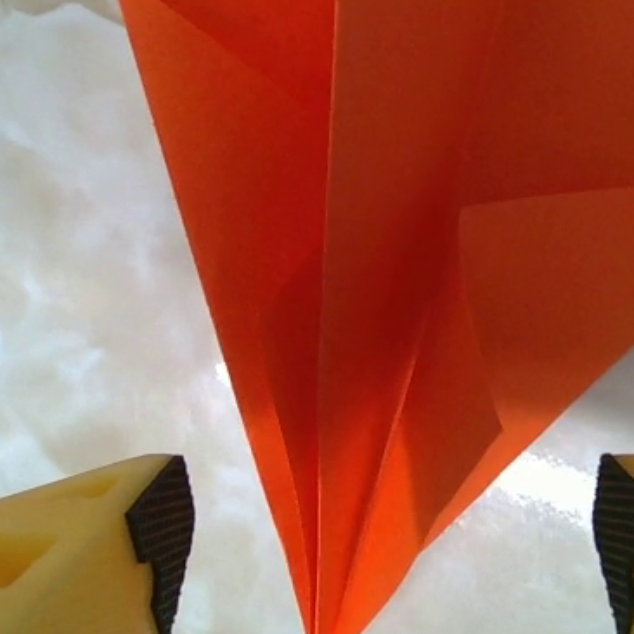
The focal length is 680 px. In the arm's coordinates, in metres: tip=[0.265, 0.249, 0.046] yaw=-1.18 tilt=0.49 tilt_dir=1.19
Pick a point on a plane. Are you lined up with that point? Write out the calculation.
Plane: pixel (477, 155)
Spot straight below the gripper: (463, 398)
Gap right in the picture: about 0.003 m
Gap up in the picture: about 0.045 m
Picture right, in the arm's axes = (cos(yaw), sin(yaw)) = (cos(-1.18), sin(-1.18)) = (0.381, -0.925)
Picture up, in the arm's axes = (-sin(yaw), cos(yaw)) = (0.925, 0.381)
Move = gap right * picture right + gap up * picture up = 0.003 * (0.381, -0.925) + 0.045 * (0.925, 0.381) = (0.043, 0.014) m
New position = tip + move = (0.265, 0.249) + (0.043, 0.014) = (0.308, 0.263) m
Length of the move = sqrt(0.043^2 + 0.014^2) = 0.045 m
Lined up (within 0.02 m)? 0.045 >= 0.02, so no
